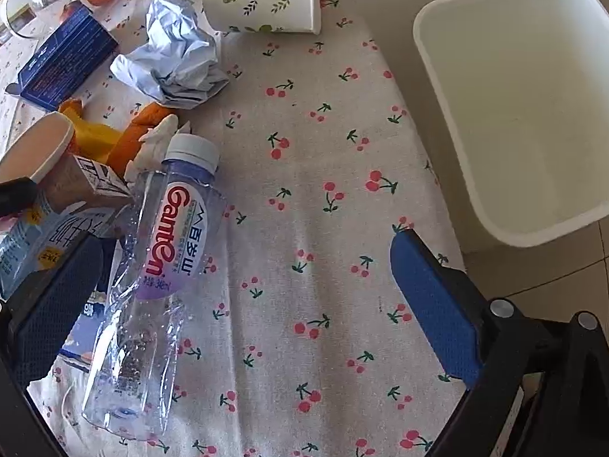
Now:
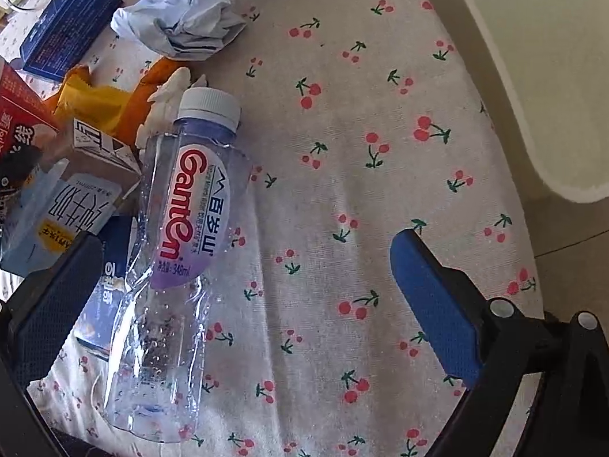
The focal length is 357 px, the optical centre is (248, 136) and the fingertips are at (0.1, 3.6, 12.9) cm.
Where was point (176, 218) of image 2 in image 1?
[161, 242]
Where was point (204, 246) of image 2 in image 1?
[183, 266]
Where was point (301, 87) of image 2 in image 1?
[272, 140]
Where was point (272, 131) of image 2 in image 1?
[245, 176]
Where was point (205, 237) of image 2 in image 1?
[184, 259]
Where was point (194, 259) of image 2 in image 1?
[174, 277]
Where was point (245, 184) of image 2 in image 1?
[219, 219]
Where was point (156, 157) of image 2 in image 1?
[146, 190]
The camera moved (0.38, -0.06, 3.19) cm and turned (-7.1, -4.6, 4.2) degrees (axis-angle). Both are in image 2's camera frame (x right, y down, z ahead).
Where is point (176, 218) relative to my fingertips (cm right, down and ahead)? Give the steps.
In image 1: (161, 242)
Lens distortion: too large to triangulate
Depth by eye: about 14.2 cm
Right of the camera: about -3.0 cm
Down from the camera: about 3.4 cm
Offset = (right, down, depth) - fingertips = (-3.0, 3.4, 14.2) - (0.1, 3.6, 12.9) = (-3.1, -0.2, 1.3) cm
Is that point where the fingertips would close? maybe
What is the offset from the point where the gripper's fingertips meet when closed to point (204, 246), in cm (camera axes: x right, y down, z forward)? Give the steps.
In image 1: (183, 266)
Lens distortion: too large to triangulate
Depth by eye: about 14.2 cm
Right of the camera = (x - centre x) * depth / focal length = (204 - 248) * 14.2 / 357 = -1.8 cm
Down from the camera = (y - centre y) * depth / focal length = (246 - 136) * 14.2 / 357 = 4.4 cm
Offset = (right, down, depth) - fingertips = (-1.8, 4.4, 14.2) - (0.1, 3.6, 12.9) = (-1.9, 0.8, 1.3) cm
Is that point where the fingertips would close? maybe
